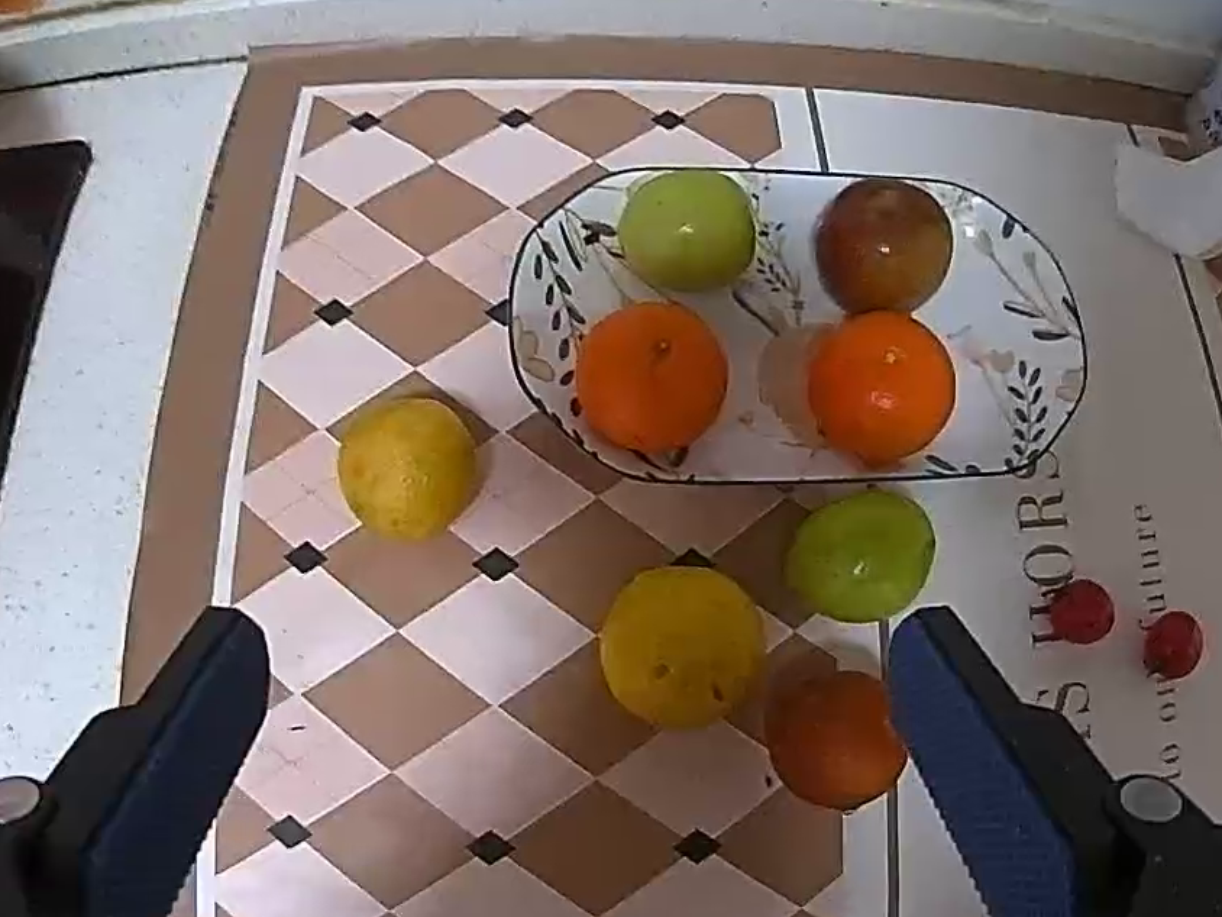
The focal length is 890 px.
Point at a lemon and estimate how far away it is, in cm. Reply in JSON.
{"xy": [681, 648], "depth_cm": 29.9}
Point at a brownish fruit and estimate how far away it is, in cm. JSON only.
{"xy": [882, 242], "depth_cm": 36.6}
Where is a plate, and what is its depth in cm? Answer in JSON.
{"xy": [1002, 307], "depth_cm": 41.0}
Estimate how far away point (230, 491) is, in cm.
37.9
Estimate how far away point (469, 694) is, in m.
0.345
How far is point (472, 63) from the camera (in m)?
0.486
